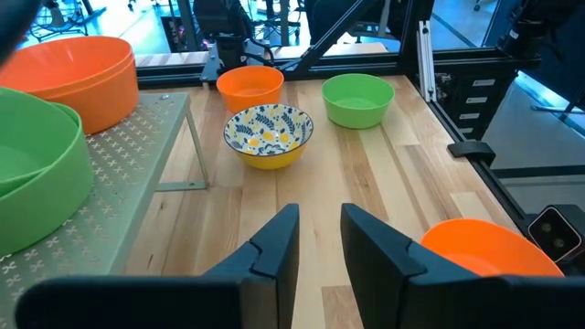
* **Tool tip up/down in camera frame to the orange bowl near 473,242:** Down.
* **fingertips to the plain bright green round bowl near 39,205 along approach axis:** 1.8 in.
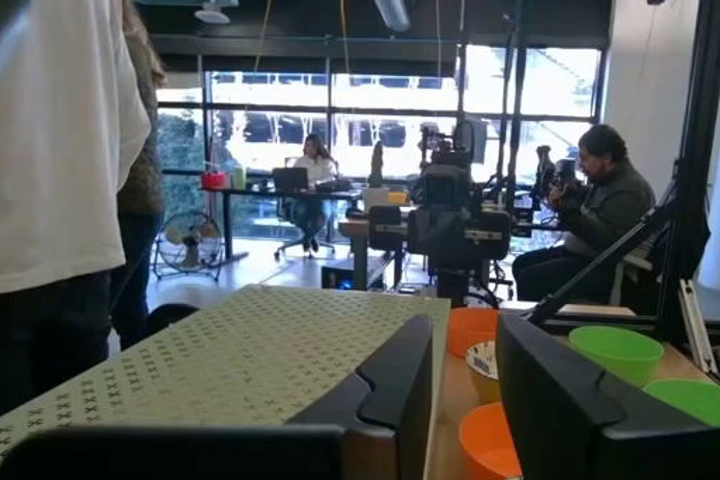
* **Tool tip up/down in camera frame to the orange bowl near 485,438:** Down.
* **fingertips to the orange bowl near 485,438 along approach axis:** 9.7 in.
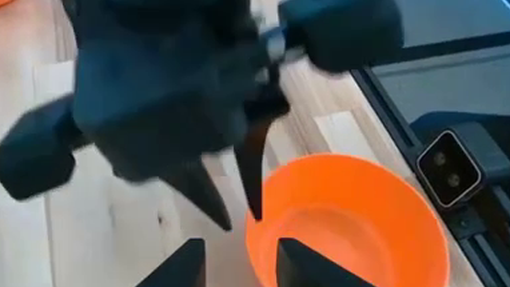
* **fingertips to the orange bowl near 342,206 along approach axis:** 7.0 in.
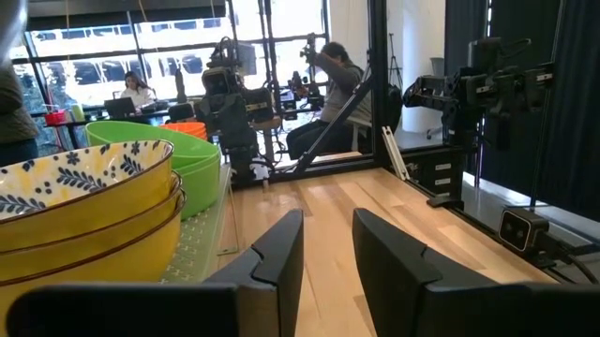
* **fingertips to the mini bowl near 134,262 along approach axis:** 1.0 in.
